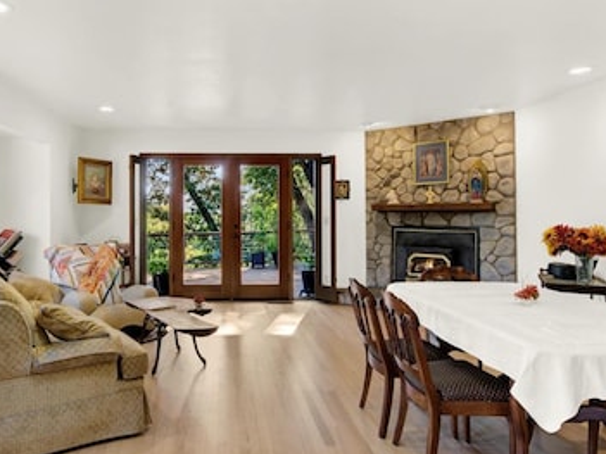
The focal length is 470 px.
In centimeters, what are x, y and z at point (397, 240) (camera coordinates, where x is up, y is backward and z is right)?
(-18, -657, 121)

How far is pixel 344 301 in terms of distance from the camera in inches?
260

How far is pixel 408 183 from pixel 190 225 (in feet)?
9.80

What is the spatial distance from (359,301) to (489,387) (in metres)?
0.85

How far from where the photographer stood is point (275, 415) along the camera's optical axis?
2.96 meters

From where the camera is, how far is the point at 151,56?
3.25 metres

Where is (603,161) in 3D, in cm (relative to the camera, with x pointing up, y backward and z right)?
(58, -454, 257)

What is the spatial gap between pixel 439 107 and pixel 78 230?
4.71 meters

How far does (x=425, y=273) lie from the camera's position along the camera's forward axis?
156 inches

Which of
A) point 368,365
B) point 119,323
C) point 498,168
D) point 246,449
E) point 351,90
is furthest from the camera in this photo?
point 498,168

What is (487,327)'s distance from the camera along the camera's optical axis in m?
2.30

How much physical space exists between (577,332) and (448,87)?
9.59 ft

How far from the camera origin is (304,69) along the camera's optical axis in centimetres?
378

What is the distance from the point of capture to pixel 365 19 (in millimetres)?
2858

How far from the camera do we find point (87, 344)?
240 cm

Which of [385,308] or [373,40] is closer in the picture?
[385,308]

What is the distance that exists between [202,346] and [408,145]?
12.6 feet

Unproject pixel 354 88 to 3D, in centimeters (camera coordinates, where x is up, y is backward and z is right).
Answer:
(129, -445, 44)

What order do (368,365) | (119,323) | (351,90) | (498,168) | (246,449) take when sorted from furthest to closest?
1. (498,168)
2. (351,90)
3. (119,323)
4. (368,365)
5. (246,449)

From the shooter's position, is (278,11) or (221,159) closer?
(278,11)

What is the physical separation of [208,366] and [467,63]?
10.4ft

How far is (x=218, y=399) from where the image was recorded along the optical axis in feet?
10.3
